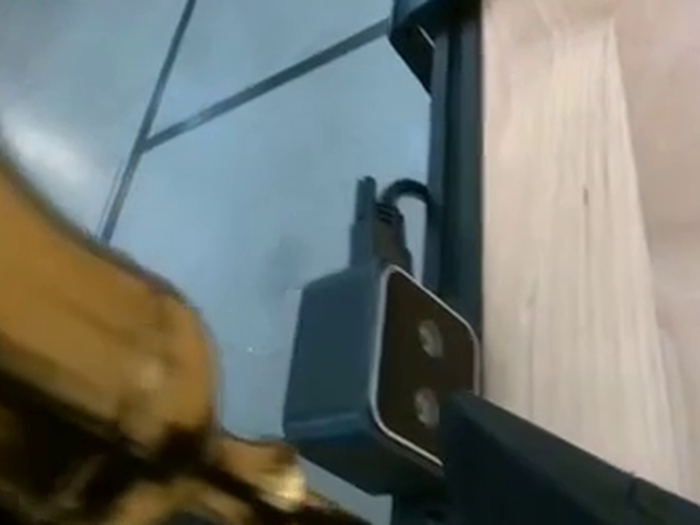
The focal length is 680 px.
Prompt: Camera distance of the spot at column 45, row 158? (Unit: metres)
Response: ~2.905 m.

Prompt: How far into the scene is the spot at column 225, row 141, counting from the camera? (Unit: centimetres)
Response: ~209.1 cm.

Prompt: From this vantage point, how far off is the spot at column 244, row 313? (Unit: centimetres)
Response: ~160.6 cm.

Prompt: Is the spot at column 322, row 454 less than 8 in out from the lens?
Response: Yes.

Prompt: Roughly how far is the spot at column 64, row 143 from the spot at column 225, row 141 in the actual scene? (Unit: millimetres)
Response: ~1158 mm.

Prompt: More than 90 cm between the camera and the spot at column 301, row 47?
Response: Yes.

